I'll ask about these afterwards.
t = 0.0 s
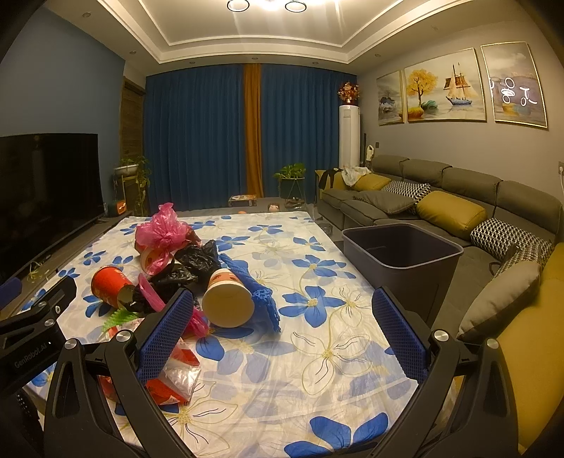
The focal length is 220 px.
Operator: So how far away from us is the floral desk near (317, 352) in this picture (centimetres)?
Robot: 24.2 centimeters.
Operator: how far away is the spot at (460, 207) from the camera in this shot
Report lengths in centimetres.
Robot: 124.4 centimeters.
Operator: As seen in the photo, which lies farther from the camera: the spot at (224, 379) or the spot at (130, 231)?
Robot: The spot at (130, 231).
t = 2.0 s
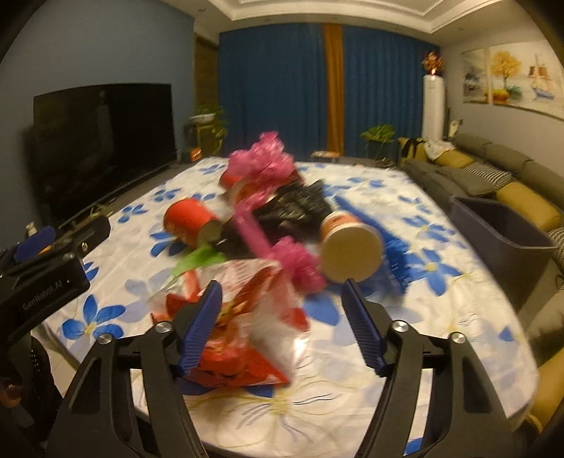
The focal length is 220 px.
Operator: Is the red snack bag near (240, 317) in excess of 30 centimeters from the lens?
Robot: No.
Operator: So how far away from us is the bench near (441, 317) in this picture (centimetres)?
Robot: 17.7 centimeters.
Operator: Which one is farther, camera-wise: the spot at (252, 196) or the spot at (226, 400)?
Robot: The spot at (252, 196).
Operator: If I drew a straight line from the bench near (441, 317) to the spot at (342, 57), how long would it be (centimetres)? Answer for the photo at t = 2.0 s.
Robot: 356.1 centimeters.
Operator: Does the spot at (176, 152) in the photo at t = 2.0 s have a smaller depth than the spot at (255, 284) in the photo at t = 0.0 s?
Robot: No.
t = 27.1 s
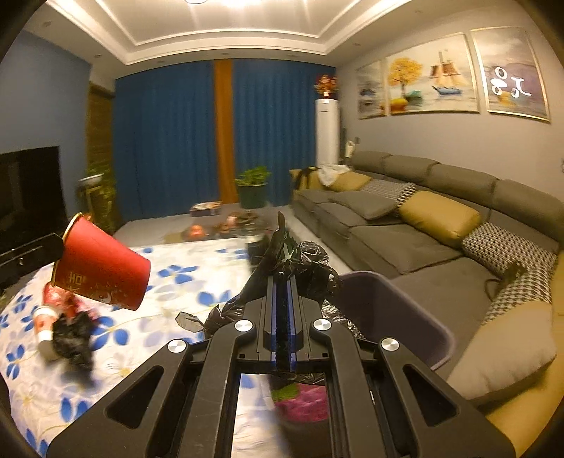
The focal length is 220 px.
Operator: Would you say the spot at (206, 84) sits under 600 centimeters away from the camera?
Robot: Yes.
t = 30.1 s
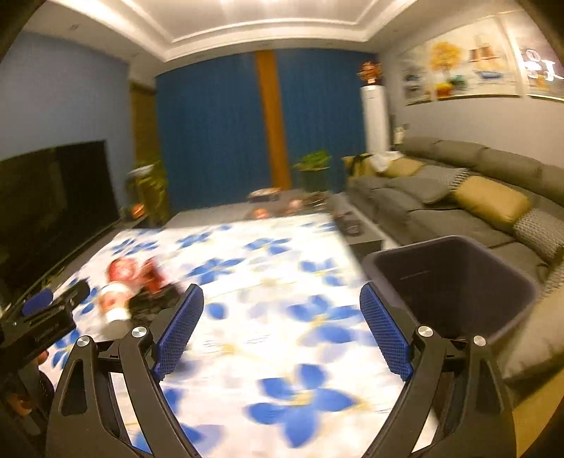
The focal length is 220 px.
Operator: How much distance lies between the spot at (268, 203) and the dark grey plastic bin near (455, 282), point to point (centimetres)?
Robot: 144.5 centimeters.
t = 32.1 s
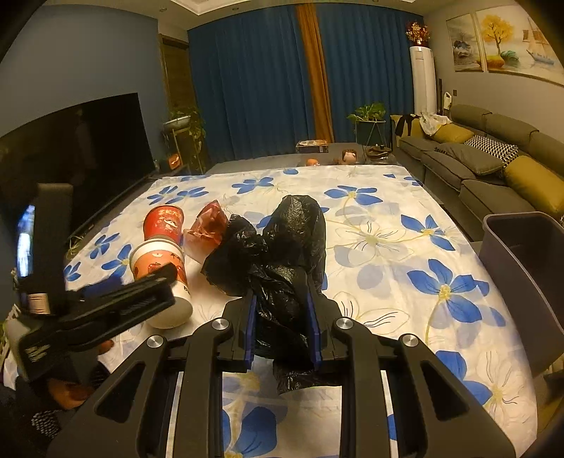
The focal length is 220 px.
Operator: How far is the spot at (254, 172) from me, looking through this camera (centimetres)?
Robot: 57.3 centimeters.
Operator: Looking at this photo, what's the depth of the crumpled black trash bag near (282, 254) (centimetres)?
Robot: 11.1 centimeters.
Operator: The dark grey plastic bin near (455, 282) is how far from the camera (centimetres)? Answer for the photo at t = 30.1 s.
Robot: 31.5 centimeters.
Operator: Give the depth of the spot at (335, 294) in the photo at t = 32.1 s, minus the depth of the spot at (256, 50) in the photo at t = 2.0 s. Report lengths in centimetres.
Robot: -230.2 centimeters.
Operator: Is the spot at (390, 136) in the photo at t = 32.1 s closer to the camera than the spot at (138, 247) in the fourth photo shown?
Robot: No.
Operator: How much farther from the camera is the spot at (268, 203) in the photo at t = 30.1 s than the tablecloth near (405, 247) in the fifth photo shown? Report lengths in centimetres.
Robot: 140.6 centimeters.
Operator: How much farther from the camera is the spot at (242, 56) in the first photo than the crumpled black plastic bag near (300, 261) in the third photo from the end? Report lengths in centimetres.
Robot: 233.1 centimeters.
